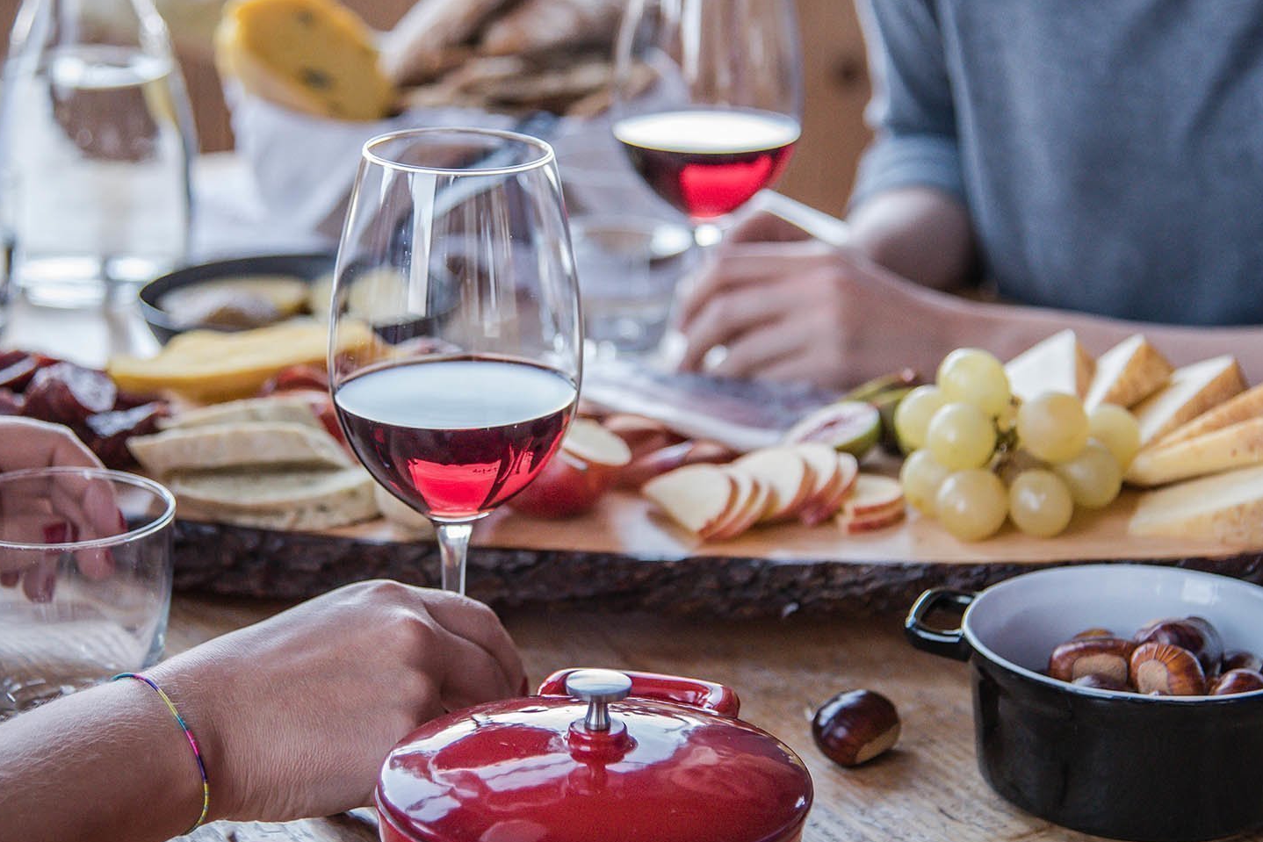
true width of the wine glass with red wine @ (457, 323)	3.2 inches.
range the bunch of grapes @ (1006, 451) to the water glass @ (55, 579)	15.8 inches.
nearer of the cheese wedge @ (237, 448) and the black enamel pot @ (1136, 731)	The black enamel pot.
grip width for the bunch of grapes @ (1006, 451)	3.7 inches.
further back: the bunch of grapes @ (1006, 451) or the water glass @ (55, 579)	The bunch of grapes.
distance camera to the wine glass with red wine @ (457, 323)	31.6 inches.
